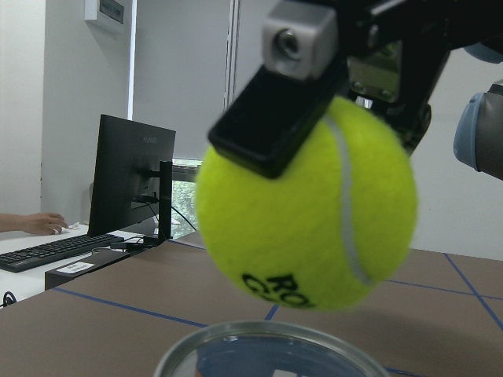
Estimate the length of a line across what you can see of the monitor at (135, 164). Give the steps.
Physical span ≈ 31.4 cm
Opposite edges: (129, 224), (140, 122)
Span in pixels = √((140 − 129)² + (224 − 122)²) = 103 px
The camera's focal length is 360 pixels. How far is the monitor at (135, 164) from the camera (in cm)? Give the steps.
Distance from the camera = focal length × physical span / span in pixels = 360 × 31.4 / 103 = 109.7 cm
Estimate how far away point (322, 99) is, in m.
0.10
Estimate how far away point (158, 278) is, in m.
0.77
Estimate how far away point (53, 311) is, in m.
0.59
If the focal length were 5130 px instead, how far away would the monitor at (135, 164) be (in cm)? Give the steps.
Distance from the camera = focal length × physical span / span in pixels = 5130 × 31.4 / 103 = 1563.9 cm
